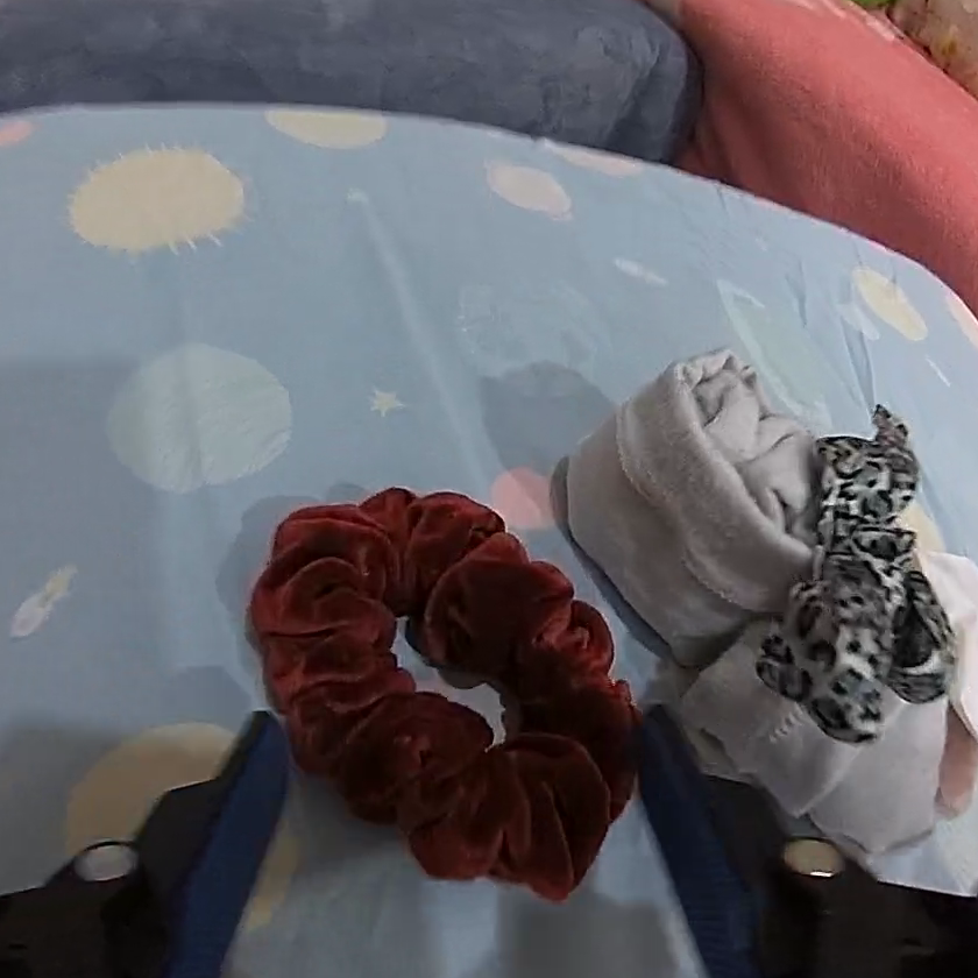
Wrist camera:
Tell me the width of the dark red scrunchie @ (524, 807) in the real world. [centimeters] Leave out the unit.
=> 5.9
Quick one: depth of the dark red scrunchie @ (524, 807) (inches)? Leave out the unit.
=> 4.7
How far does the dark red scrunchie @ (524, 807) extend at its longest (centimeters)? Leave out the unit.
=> 8.4
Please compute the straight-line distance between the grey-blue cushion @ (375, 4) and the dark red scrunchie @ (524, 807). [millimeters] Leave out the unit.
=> 455
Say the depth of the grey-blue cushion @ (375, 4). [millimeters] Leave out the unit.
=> 360
